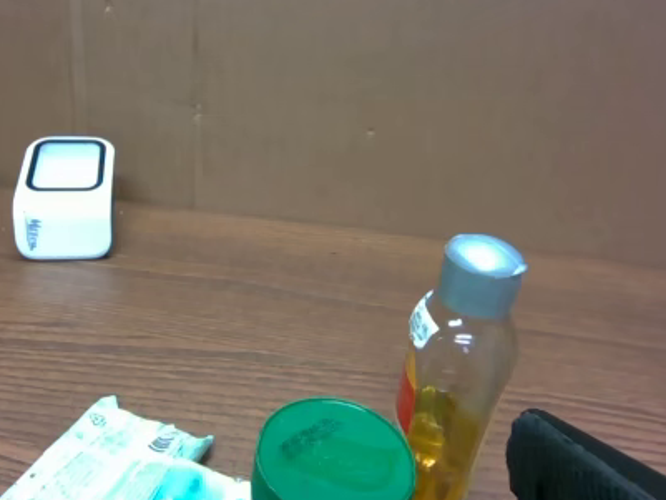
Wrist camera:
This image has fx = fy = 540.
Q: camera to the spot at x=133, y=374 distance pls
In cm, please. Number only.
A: 36.2
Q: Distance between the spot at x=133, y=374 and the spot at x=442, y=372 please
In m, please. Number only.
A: 0.228
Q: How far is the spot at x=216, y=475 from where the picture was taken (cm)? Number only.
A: 27.0
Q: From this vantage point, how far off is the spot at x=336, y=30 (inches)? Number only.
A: 21.4
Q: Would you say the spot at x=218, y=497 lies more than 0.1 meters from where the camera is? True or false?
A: True.
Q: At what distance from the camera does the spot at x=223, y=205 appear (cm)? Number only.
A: 63.0
